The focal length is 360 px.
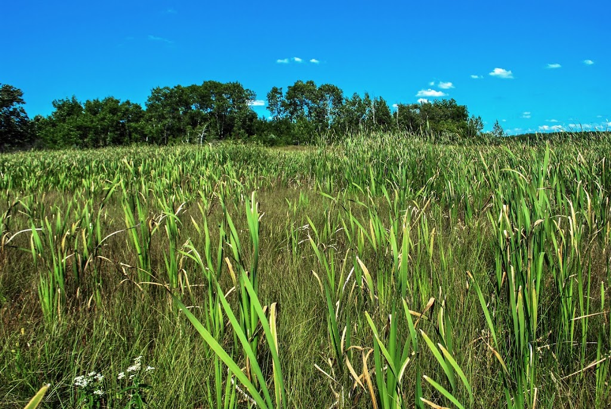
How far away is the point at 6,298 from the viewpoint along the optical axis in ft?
4.69

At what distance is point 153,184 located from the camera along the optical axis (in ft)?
13.5

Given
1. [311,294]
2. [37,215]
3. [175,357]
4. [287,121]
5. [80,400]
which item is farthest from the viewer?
[287,121]

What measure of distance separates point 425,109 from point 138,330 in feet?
256

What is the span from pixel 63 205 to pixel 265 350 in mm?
2817

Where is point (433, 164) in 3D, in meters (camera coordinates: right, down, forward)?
(1.71, -0.54, 4.79)

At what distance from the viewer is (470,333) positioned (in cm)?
116

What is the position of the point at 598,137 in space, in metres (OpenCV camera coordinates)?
(5.30, -1.21, 6.48)

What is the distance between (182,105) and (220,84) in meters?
5.98

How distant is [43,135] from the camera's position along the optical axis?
149 feet

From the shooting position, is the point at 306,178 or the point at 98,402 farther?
the point at 306,178

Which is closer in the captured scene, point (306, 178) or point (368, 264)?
point (368, 264)

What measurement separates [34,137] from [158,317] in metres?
61.3

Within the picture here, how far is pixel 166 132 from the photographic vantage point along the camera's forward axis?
46938 millimetres

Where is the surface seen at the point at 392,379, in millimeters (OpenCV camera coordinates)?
(185, 373, 764)

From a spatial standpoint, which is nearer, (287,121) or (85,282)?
(85,282)

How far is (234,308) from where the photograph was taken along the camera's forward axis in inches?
51.6

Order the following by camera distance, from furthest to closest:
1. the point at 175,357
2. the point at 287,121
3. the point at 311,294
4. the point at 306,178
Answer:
the point at 287,121, the point at 306,178, the point at 311,294, the point at 175,357

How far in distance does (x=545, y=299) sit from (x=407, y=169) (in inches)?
132

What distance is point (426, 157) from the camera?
5039 millimetres

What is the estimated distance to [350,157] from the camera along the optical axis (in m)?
5.87

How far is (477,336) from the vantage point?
1.19 m

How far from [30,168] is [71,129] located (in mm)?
43206
